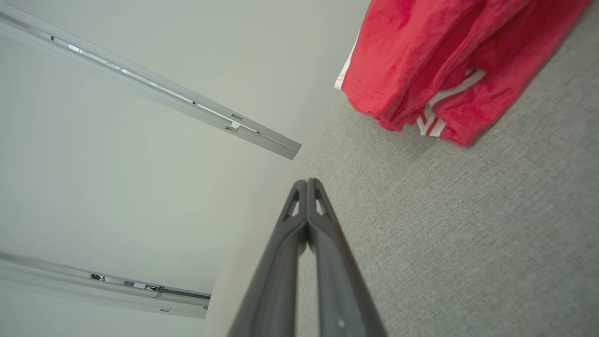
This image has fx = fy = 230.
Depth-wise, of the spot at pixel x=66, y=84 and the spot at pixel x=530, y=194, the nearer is the spot at pixel x=530, y=194.
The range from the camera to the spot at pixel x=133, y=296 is 1041 millimeters.
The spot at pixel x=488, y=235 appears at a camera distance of 135 millimeters.
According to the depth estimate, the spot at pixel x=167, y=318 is 954 millimeters from the camera.
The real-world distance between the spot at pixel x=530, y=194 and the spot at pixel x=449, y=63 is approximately 91 millimeters.
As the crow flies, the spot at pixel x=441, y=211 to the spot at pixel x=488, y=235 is 32 millimeters.
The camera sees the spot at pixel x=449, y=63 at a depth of 145 millimeters.
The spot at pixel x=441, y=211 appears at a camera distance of 164 millimeters.
